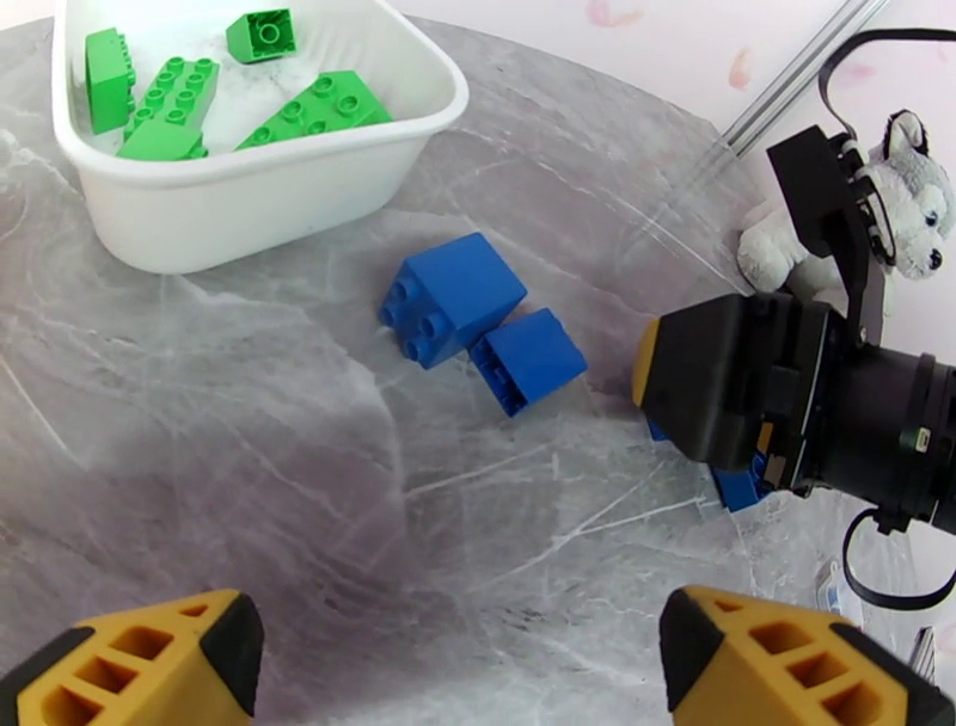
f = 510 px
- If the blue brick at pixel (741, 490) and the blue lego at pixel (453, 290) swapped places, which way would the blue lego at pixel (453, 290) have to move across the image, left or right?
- Right
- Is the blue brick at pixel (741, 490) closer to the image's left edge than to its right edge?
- No
